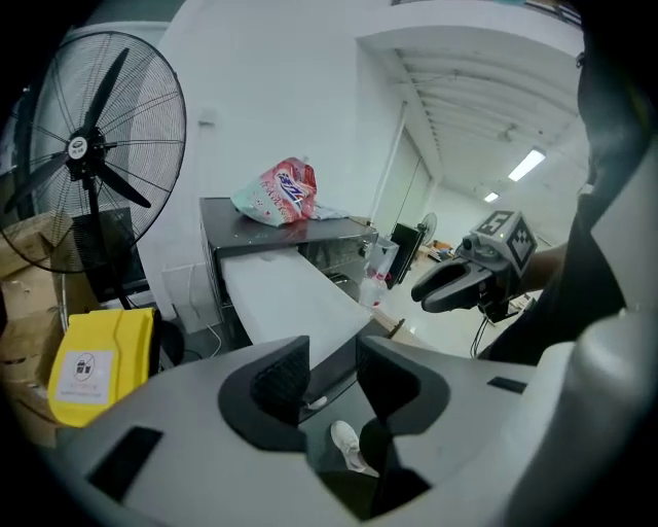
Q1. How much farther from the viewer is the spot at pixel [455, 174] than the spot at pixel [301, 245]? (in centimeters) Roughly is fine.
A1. 310cm

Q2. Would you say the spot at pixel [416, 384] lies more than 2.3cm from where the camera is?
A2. Yep

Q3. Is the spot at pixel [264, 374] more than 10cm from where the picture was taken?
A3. Nope

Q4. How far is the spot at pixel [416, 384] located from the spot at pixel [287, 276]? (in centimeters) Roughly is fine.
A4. 27cm

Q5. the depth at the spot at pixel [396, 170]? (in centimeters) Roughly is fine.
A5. 239cm

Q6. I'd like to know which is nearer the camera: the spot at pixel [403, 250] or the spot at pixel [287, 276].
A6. The spot at pixel [287, 276]

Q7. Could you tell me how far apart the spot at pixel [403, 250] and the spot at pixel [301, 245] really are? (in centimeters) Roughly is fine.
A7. 219cm

